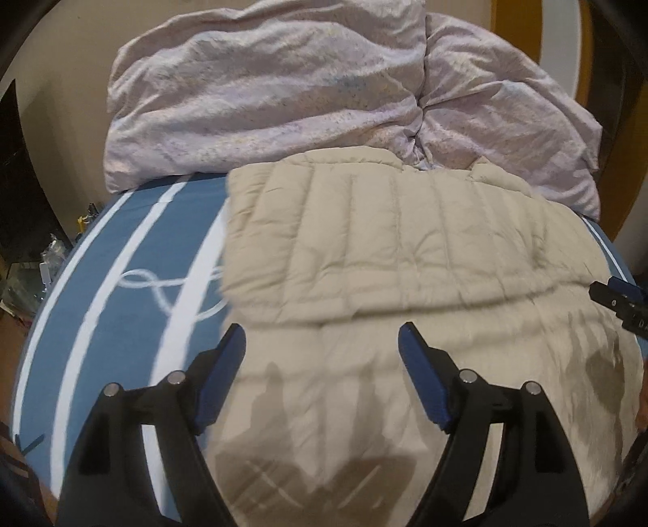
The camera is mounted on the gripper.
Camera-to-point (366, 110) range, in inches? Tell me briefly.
Maybe 13.6 inches.
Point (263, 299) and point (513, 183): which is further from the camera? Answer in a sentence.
I'd go with point (513, 183).
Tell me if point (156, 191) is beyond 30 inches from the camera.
No
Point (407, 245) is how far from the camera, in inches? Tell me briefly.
Depth: 8.1 inches.
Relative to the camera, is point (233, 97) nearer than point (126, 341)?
No
